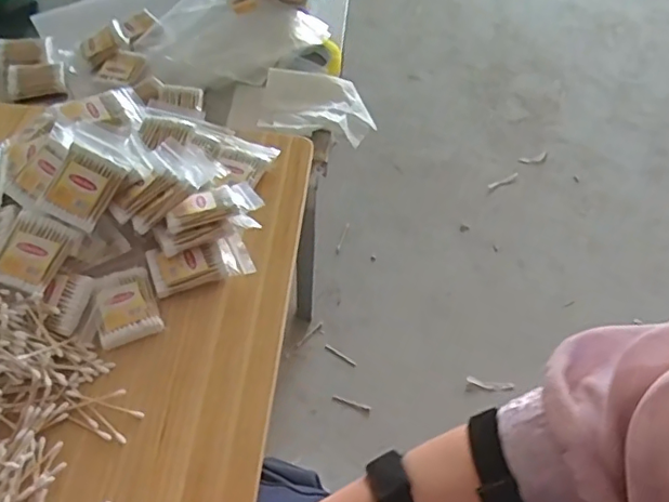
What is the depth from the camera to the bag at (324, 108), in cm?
85.6
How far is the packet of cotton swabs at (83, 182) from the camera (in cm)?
59.7
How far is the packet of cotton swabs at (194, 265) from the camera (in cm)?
62.5
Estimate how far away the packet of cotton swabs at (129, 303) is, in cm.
58.6
